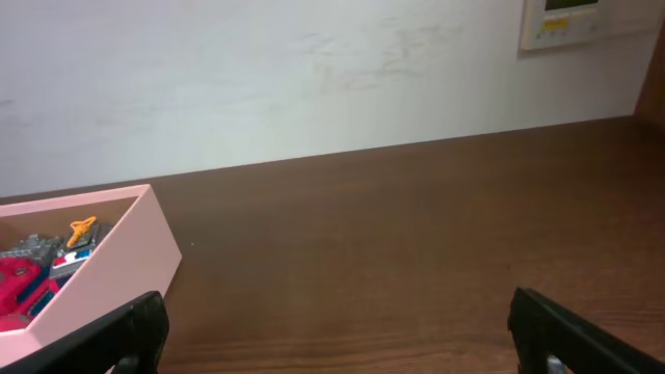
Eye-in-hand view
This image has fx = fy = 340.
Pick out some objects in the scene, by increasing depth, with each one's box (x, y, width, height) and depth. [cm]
- pink box: [0, 185, 182, 182]; 33.0 cm
- orange plastic toy: [66, 216, 31, 32]; 34.6 cm
- white wall thermostat: [522, 0, 85, 50]; 53.7 cm

